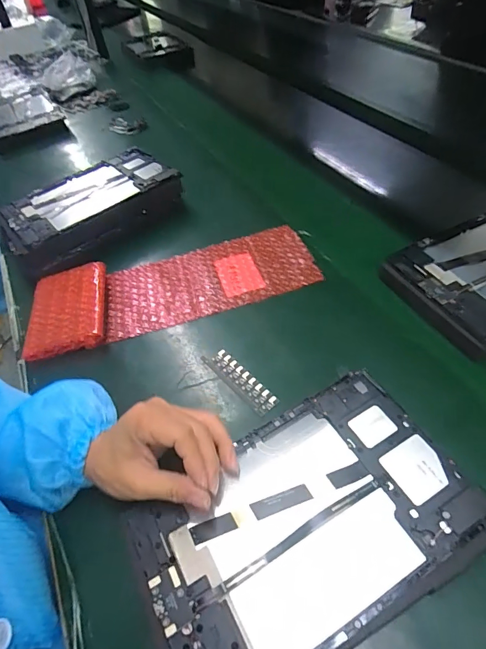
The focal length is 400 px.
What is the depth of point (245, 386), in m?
0.410
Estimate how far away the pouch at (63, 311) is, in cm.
48.7
